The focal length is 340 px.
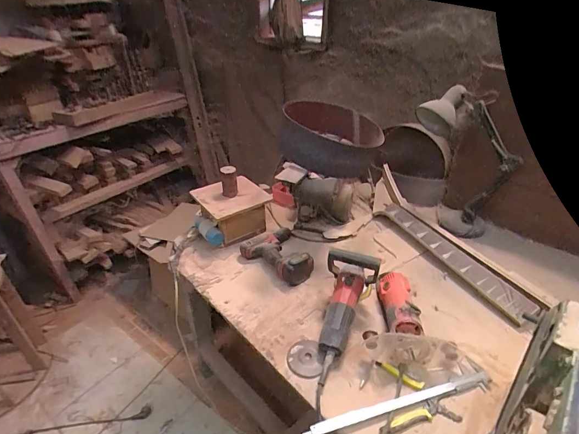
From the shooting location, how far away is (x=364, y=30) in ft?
3.985

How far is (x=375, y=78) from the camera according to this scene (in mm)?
1276

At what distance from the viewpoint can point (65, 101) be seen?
156.8 centimetres

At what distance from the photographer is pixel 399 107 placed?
127.4 cm

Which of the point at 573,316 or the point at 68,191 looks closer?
the point at 573,316

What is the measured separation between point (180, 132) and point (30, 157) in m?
0.747

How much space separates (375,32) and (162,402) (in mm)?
1619

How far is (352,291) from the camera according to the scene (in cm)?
78.1

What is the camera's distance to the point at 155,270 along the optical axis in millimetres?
1879

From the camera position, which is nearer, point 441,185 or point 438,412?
point 438,412

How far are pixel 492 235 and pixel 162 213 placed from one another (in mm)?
1694

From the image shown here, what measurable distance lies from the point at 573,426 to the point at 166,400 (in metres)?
1.372

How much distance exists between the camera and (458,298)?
869 mm

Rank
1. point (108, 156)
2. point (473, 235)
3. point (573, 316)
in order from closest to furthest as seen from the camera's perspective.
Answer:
point (573, 316), point (473, 235), point (108, 156)

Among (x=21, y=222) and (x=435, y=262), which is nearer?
(x=435, y=262)

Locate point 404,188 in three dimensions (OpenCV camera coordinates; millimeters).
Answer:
(391, -97, 1149)

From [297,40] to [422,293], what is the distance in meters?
1.017

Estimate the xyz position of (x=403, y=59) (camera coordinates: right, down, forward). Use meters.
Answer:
(0.402, -0.556, 1.200)

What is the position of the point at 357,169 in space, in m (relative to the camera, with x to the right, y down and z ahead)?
(0.197, -0.137, 0.987)

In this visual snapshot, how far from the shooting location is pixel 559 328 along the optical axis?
1.586 feet

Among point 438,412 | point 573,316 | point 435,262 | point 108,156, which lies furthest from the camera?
point 108,156

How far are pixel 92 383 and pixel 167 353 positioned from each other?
30.9 cm

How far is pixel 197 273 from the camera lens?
0.960m
